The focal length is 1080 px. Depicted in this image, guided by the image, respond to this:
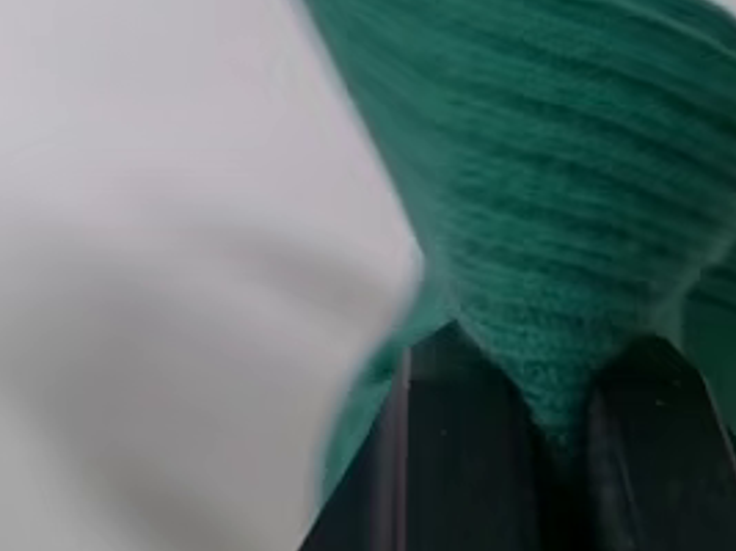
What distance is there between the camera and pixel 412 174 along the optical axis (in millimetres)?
80

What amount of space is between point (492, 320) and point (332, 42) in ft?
0.100

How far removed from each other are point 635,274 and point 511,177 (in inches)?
0.42

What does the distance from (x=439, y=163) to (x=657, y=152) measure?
1.5cm

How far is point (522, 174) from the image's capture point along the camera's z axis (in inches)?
2.84

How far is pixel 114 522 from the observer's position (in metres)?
0.320

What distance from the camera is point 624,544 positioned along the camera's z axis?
62 millimetres

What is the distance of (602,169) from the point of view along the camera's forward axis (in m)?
0.071

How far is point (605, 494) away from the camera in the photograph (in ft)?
0.211

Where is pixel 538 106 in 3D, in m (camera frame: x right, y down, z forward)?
(0.011, -0.011, 0.072)

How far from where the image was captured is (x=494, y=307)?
0.074 metres

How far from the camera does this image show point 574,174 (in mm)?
71

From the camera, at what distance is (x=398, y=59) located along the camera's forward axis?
79 millimetres

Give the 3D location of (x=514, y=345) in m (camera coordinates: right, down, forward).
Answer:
(0.010, 0.005, 0.073)

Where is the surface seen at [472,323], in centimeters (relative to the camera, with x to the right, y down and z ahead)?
(0.7, 0.3, 7.6)
